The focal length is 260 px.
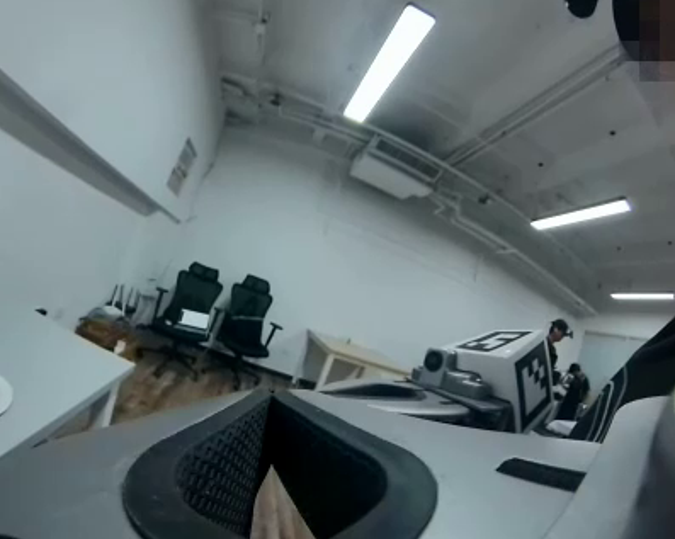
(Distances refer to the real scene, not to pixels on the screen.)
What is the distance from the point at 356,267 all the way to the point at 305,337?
1.14m

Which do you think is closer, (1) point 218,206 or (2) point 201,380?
(2) point 201,380

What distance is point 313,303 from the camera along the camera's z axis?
3.30 meters

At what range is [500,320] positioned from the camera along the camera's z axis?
4.38 meters

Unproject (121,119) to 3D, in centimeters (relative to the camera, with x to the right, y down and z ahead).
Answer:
(-121.9, -92.2, 103.5)

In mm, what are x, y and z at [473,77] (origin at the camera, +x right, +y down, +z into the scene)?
(1350, -1712, 2032)

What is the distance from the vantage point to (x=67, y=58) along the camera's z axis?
19.29 inches

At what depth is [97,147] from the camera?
0.93m

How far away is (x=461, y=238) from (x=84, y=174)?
4.70 metres

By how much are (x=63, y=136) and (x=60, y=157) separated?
117 mm

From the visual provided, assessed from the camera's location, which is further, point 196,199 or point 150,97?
point 196,199

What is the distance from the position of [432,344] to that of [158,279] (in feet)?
12.89

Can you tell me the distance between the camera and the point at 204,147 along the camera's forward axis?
2.58 metres

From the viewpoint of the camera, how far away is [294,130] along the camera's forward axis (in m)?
3.27

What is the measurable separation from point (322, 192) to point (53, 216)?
9.738 ft

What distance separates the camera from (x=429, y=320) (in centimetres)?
387.2

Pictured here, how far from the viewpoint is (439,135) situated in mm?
2964

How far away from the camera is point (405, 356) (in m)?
3.73

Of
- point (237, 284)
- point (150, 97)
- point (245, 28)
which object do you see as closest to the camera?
point (150, 97)

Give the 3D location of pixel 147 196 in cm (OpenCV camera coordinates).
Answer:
(-157.8, -64.1, 173.1)

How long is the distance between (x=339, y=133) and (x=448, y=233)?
226.4 cm

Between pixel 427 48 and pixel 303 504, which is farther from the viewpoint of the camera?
pixel 427 48

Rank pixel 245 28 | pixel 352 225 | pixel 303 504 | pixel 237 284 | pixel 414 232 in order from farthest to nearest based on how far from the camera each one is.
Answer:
1. pixel 414 232
2. pixel 352 225
3. pixel 237 284
4. pixel 245 28
5. pixel 303 504
